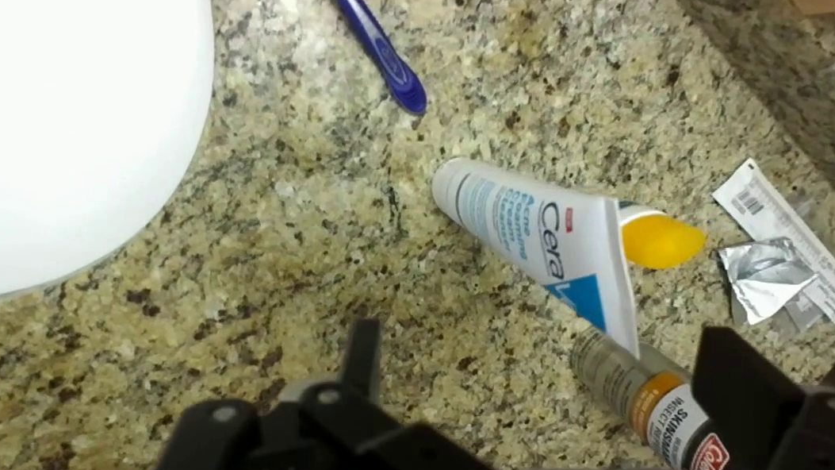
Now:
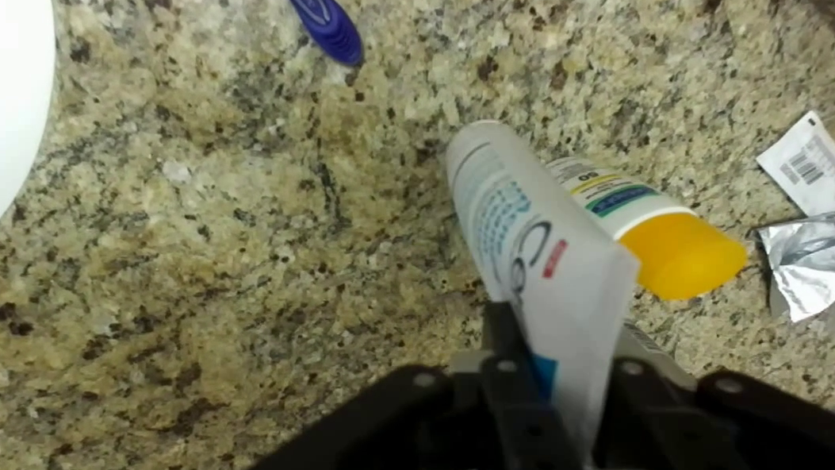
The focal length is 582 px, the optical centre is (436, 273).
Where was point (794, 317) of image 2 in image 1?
[751, 321]
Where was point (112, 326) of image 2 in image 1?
[219, 312]
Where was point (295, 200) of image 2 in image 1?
[368, 214]
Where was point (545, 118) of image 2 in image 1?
[553, 158]
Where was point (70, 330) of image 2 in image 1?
[188, 314]
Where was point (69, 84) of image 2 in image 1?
[218, 122]
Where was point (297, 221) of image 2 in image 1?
[368, 231]
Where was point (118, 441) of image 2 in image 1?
hidden
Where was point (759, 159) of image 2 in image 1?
[714, 195]
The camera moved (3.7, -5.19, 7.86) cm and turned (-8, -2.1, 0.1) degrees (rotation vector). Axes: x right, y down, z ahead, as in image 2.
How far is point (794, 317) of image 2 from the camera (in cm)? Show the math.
Same point in image 1: (751, 321)
Lens distortion: small
Without the rotation = (751, 321) rotated by (8, 2.1, -0.1) degrees = (779, 239)
Disparity in y = 239 - 317 = -78 px
Pixels from centre = 239 - 273 = -34 px
Depth = (focal length * move down - pixels from centre * move ahead) / disparity = (582 * (-5.19) - (-34) * 7.86) / (-78) = (-3020.58 - (-267.24)) / (-78) = -2753.34 / (-78) = 35.3 cm
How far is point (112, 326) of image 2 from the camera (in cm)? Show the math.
Same point in image 1: (219, 312)
Lens distortion: small
Without the rotation = (219, 312) rotated by (8, 2.1, -0.1) degrees = (243, 231)
Disparity in x = 243 - 112 = 131 px
Pixels from centre = 243 - 436 = -193 px
Depth = (focal length * move right - pixels from centre * move ahead) / disparity = (582 * 3.7 - (-193) * 7.86) / 131 = (2153.4 - (-1516.98)) / 131 = 3670.38 / 131 = 28.0 cm
